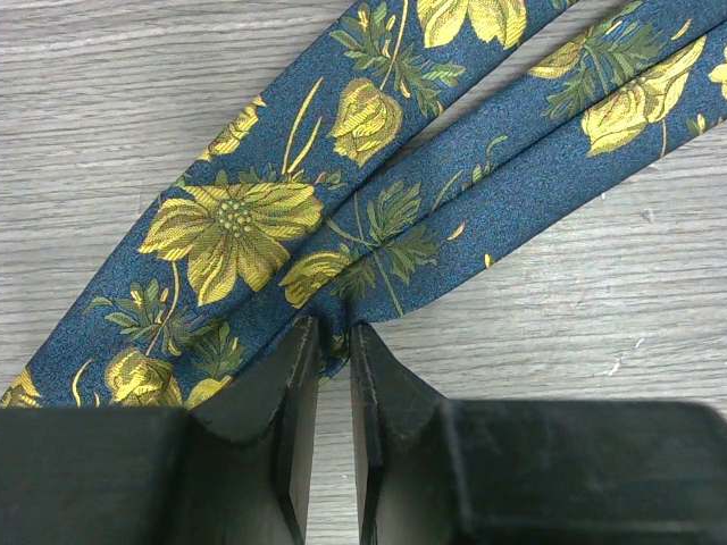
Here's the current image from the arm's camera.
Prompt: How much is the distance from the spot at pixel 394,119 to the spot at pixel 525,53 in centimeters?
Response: roughly 4.1 cm

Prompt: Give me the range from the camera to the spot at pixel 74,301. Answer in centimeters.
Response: roughly 14.7 cm

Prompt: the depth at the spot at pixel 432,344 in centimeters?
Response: roughly 15.6 cm

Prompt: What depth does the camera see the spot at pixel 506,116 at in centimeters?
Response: roughly 13.5 cm

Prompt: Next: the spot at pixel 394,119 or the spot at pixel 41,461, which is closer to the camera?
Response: the spot at pixel 41,461

